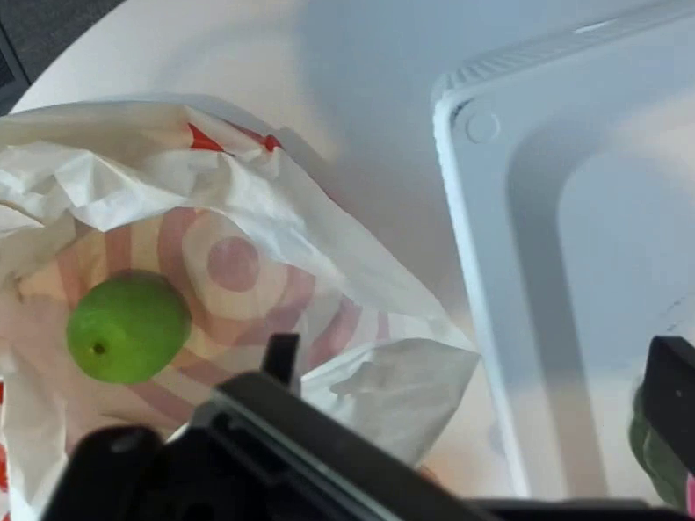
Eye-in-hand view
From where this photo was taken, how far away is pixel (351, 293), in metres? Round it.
0.35 metres
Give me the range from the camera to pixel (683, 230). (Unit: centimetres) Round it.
27 centimetres
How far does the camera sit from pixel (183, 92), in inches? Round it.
18 inches
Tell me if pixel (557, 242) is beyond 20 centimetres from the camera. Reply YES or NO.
YES
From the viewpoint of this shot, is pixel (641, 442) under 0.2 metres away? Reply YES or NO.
NO
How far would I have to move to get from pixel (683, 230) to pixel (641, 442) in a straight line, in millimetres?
106 millimetres
